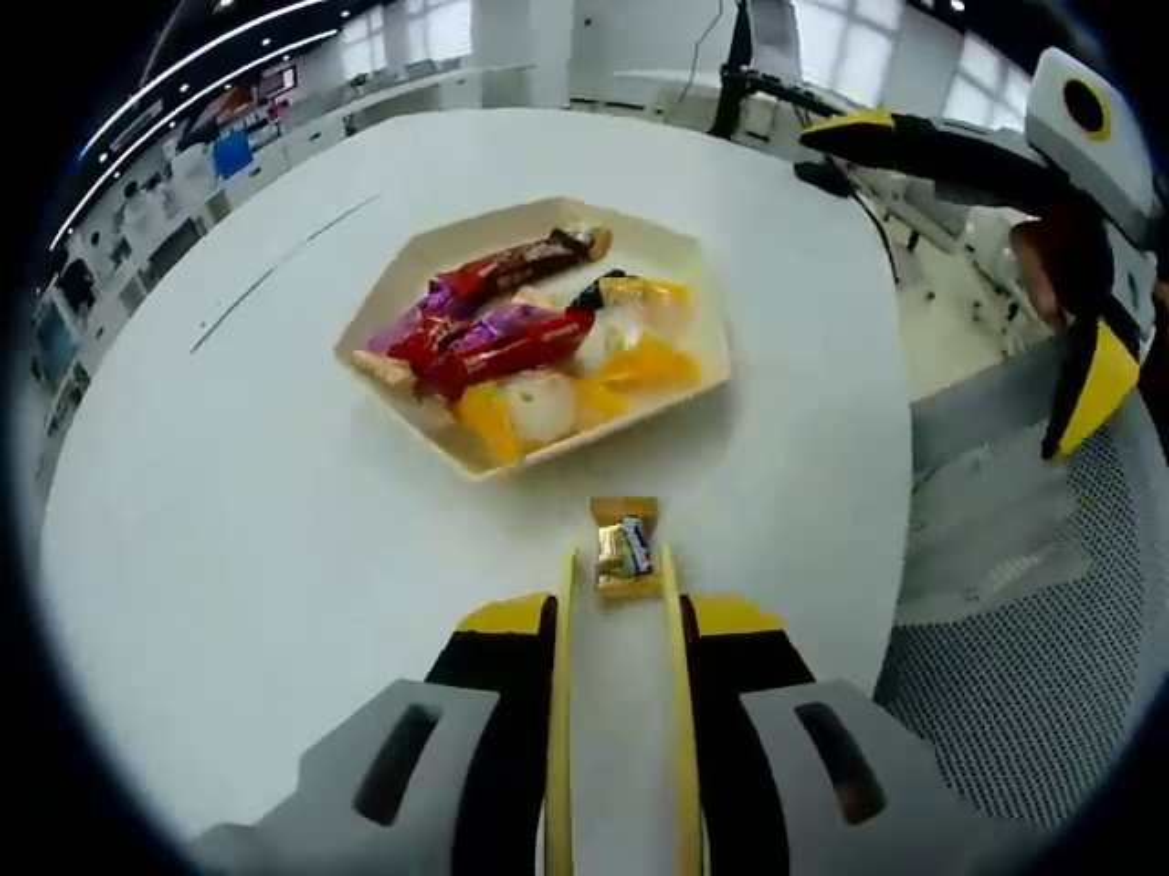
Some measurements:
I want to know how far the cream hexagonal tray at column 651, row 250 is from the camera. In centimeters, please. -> Approx. 23.8cm
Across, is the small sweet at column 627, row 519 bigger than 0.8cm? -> Yes
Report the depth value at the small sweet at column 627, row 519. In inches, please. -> Approx. 5.8in
